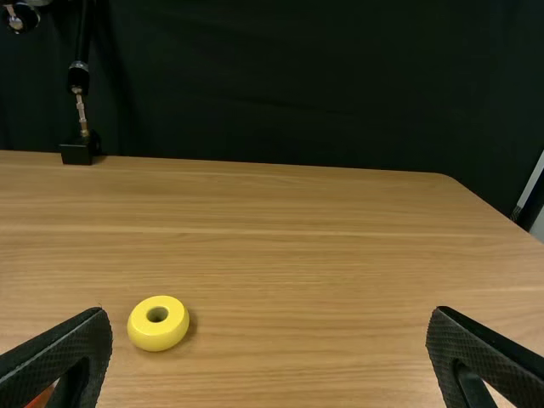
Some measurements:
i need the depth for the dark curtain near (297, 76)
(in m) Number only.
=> 0.64
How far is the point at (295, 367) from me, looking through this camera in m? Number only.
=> 0.26
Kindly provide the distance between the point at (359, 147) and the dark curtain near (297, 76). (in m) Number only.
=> 0.20
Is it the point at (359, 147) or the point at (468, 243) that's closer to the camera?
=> point at (468, 243)
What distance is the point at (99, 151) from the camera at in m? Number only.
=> 0.60
